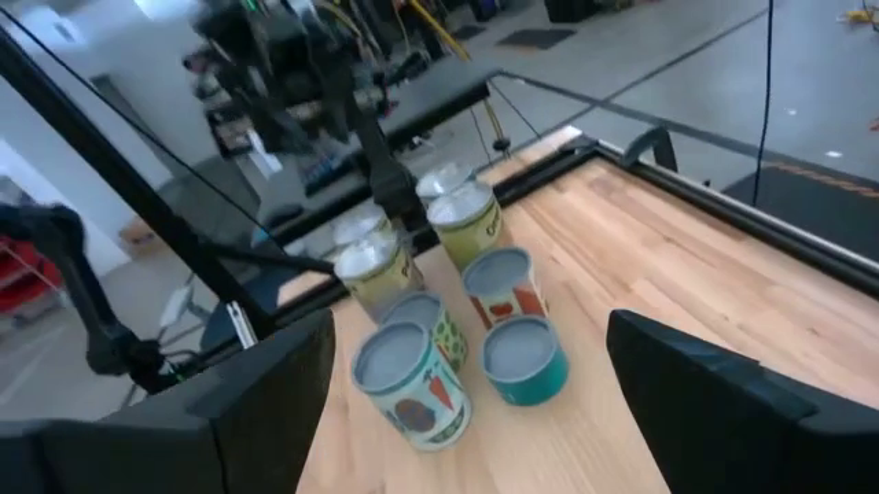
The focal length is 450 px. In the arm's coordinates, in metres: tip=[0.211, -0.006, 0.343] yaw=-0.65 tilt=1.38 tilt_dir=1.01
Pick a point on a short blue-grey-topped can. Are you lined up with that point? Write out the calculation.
Short blue-grey-topped can: pixel (523, 354)
Going straight down, the gripper lands: below the picture
Gap right in the picture ~ -0.026 m
Gap up in the picture ~ 0.160 m
Picture right, in the arm's axes = (cos(yaw), sin(yaw)) = (cos(-0.65), sin(-0.65)) = (0.796, -0.605)
Picture up, in the arm's axes = (-sin(yaw), cos(yaw)) = (0.605, 0.796)
Move = gap right * picture right + gap up * picture up = -0.026 * (0.796, -0.605) + 0.160 * (0.605, 0.796) = (0.076, 0.143) m
Target = tip + move = (0.211, -0.006) + (0.076, 0.143) = (0.287, 0.137) m
Length of the move = sqrt(0.076**2 + 0.143**2) = 0.162 m
Lined up (within 0.02 m)? 0.162 >= 0.02, so no
